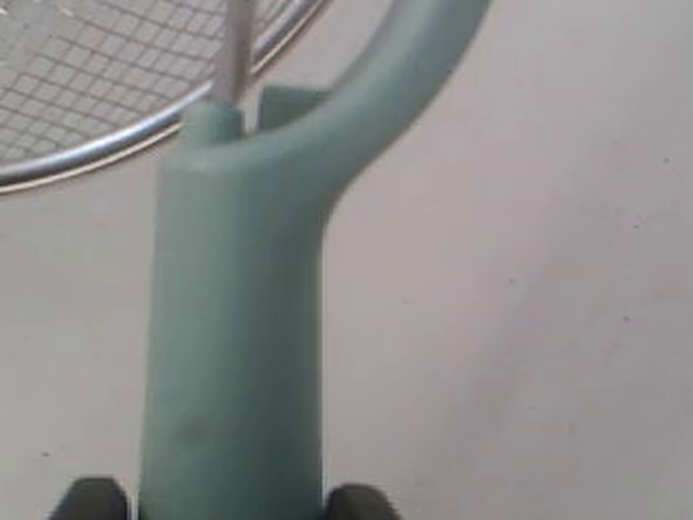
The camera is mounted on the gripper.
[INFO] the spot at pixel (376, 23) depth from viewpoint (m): 0.274
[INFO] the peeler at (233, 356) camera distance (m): 0.112
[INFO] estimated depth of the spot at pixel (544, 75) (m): 0.285
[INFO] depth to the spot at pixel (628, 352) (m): 0.297
